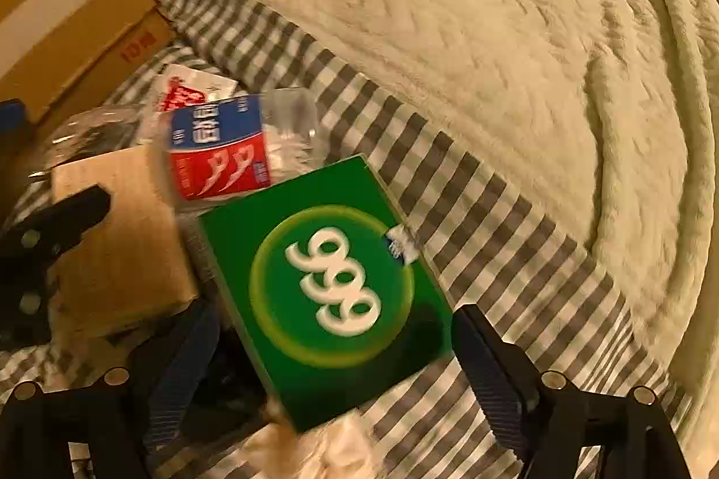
The green box is approximately 8 cm in width.
The depth at the bottle is 19 cm.
The segment joining the green box near (329,286) and the bottle near (233,146) has a length of 10 cm.
